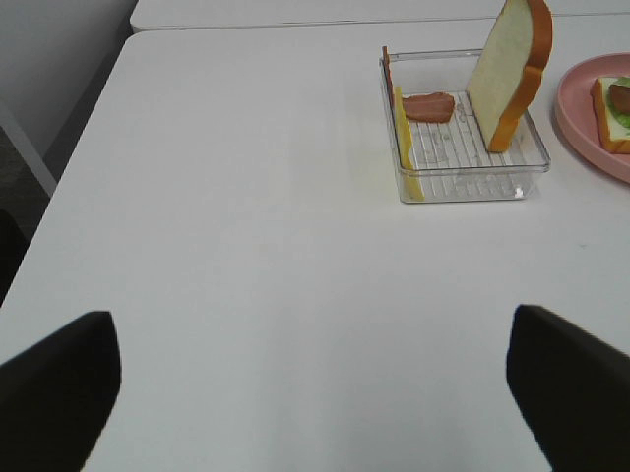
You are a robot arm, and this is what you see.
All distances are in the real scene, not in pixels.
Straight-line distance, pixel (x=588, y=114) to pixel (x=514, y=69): 5.6 inches.
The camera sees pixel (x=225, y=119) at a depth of 22.1 inches.
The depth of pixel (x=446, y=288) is 16.0 inches.
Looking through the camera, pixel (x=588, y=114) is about 21.1 inches away.
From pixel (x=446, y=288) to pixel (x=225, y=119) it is 12.4 inches.
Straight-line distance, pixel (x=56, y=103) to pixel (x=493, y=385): 24.8 inches.
